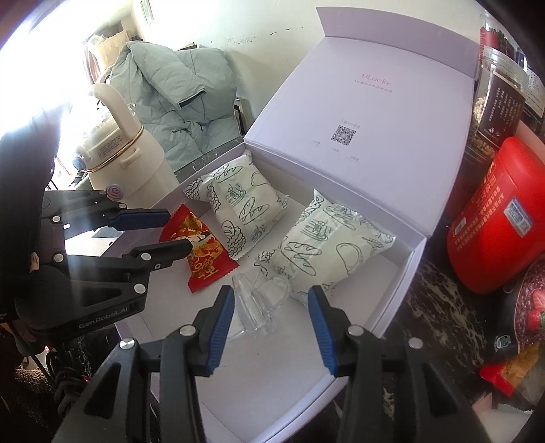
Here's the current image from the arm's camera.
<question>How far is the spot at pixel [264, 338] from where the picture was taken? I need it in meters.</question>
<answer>It's roughly 0.163m from the lens.</answer>
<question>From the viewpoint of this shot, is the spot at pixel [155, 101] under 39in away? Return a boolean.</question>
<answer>true</answer>
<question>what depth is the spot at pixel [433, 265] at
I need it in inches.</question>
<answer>It's about 7.0in away.</answer>
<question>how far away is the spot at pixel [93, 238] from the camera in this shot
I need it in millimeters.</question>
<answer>About 254mm.</answer>
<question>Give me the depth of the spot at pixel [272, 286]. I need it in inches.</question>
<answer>The camera is 6.5in from the spot at pixel [272, 286].</answer>
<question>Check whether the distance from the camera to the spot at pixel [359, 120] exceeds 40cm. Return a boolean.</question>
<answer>false</answer>
